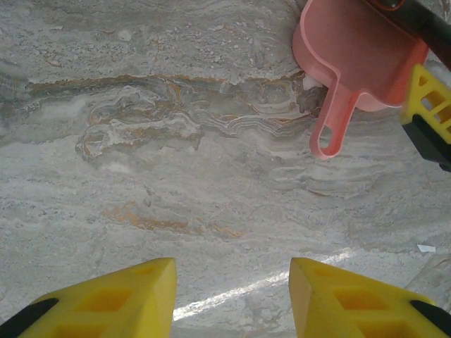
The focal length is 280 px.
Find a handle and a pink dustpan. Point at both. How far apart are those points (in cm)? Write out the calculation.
Handle: pixel (340, 101), depth ~ 24.8 cm
Pink dustpan: pixel (348, 47), depth ~ 26.1 cm
Offset across the image ~ 5.7 cm
Depth offset = 26.1 - 24.8 = 1.3 cm
Straight-line distance = sqrt(offset across the image**2 + depth offset**2) = sqrt(5.7**2 + 1.3**2) = 5.8 cm
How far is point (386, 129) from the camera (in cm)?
29.4
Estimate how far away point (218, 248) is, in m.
0.249
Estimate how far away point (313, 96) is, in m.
0.276
